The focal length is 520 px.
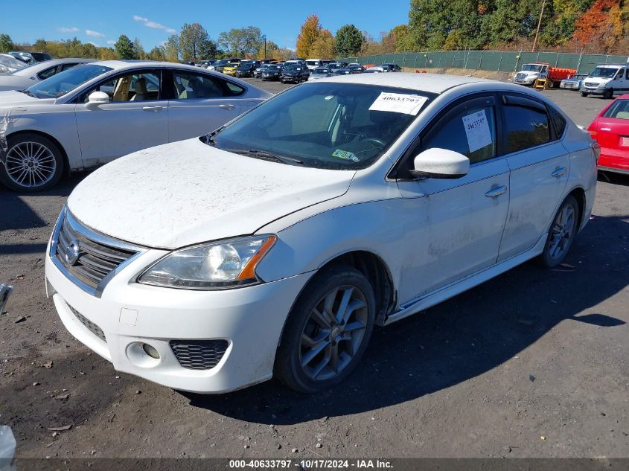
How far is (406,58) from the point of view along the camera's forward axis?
233 ft

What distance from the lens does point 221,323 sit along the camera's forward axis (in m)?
2.35

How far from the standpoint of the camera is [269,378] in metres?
2.63

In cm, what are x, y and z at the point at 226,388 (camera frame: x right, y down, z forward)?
(-42, 73, 249)

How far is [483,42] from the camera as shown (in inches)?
2891

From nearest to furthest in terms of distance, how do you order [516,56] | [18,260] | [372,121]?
[372,121], [18,260], [516,56]

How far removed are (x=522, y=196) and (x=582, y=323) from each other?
1.07 metres

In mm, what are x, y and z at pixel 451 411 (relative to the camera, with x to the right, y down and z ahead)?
(759, 974, 2877)

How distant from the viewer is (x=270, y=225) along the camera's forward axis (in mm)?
2521

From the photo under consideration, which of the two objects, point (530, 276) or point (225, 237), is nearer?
point (225, 237)

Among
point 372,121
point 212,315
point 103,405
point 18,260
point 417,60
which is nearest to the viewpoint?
point 212,315

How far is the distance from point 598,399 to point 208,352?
2293 mm

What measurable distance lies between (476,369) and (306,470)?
141 centimetres

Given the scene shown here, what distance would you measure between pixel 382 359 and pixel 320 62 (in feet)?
194

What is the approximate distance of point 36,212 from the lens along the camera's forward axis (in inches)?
230

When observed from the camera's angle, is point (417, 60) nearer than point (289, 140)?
No

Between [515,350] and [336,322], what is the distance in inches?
56.3

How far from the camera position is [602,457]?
2596 mm

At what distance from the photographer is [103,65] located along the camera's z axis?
23.7 ft

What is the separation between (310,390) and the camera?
2867 mm

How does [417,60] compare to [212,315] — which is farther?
[417,60]

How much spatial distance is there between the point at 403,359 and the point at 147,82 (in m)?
5.62

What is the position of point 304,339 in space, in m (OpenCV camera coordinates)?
(-0.05, 0.56, 2.77)
